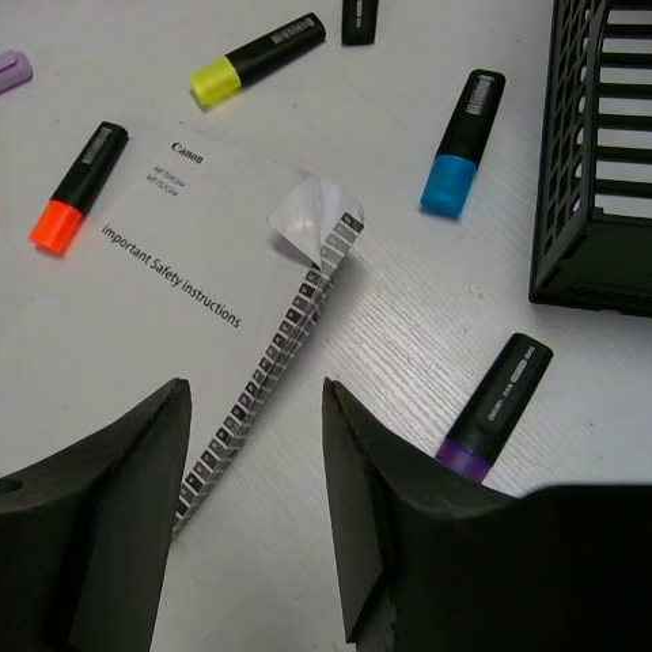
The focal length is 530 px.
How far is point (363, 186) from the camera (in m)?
0.35
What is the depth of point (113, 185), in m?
0.39
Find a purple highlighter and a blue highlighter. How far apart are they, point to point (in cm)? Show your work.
Purple highlighter: pixel (474, 442), depth: about 27.8 cm
Blue highlighter: pixel (462, 146), depth: about 33.1 cm
Offset in the image plane: about 17.5 cm
Depth offset = 33.1 - 27.8 = 5.3 cm
Distance = sqrt(offset in the image plane^2 + depth offset^2) = sqrt(17.5^2 + 5.3^2) = 18.3 cm
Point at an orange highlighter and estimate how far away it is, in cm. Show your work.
Position in the image: (55, 230)
Opposite edges: (43, 249), (116, 125)
Span in the image = sqrt((116 - 43)^2 + (249 - 125)^2) = 144 px
Real span: about 10.6 cm
Distance from the camera = focal length * real span / span in the image = 530 * 10.6 / 144 = 39.0 cm
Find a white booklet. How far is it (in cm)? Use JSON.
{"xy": [197, 281], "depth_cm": 33.7}
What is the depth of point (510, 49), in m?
0.36
